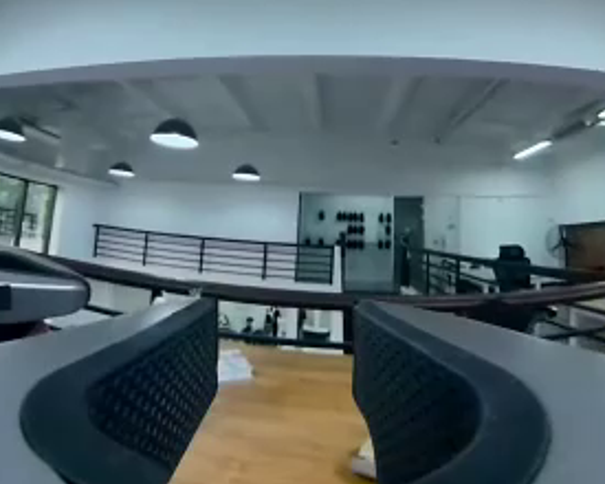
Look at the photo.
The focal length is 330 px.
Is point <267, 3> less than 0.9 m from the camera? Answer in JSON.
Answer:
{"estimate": false}
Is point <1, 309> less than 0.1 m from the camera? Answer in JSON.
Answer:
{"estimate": false}
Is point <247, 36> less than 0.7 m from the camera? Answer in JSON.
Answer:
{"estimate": false}
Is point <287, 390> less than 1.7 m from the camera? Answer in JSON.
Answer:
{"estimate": true}
